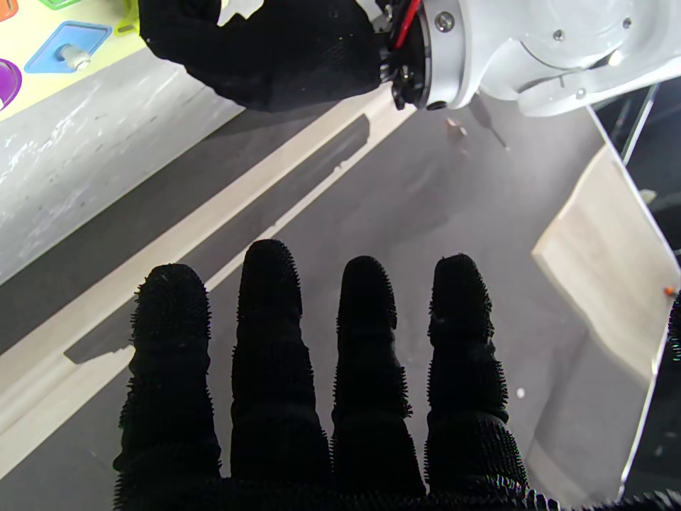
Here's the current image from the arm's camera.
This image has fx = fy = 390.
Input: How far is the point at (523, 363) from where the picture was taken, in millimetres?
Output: 831 mm
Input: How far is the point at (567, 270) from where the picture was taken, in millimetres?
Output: 959 mm
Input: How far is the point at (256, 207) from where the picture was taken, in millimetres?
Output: 617 mm
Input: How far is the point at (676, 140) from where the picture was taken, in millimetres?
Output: 3643 mm
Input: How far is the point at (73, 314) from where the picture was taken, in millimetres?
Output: 488 mm
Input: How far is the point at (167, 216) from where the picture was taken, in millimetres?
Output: 554 mm
